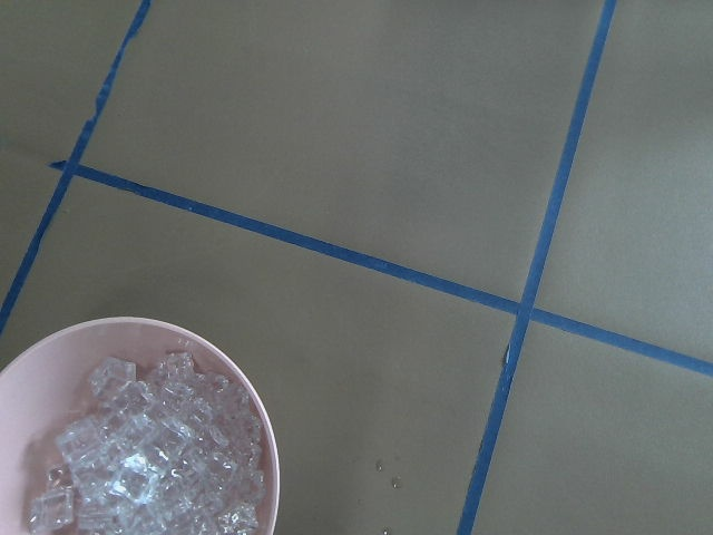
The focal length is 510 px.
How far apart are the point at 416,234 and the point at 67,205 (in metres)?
0.299

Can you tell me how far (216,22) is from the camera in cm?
47.0

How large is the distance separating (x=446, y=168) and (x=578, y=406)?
0.714ft

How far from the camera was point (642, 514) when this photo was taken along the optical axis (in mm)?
384

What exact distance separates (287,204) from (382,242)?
8.6 cm

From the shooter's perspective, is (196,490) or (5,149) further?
(5,149)

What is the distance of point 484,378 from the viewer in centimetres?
40.5

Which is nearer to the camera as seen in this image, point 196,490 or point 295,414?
point 196,490

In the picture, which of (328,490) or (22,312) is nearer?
(328,490)

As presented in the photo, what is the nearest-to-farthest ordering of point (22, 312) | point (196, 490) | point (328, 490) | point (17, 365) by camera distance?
point (17, 365)
point (196, 490)
point (328, 490)
point (22, 312)

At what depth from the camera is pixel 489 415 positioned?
0.400m

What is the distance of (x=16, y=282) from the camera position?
429mm

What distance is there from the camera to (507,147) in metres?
0.440

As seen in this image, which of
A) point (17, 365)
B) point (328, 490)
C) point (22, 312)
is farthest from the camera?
point (22, 312)

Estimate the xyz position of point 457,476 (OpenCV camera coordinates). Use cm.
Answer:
(7.6, 16.0, 39.2)

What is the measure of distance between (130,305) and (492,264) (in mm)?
299

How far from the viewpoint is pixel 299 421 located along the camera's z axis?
0.402m

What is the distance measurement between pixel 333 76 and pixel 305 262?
0.555ft

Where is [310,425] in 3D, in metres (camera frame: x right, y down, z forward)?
(-0.037, 0.124, 0.402)

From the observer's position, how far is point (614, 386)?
401mm

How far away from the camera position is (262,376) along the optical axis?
0.409 meters

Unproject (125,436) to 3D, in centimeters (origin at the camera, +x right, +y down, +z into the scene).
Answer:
(-16.1, 11.8, 35.7)
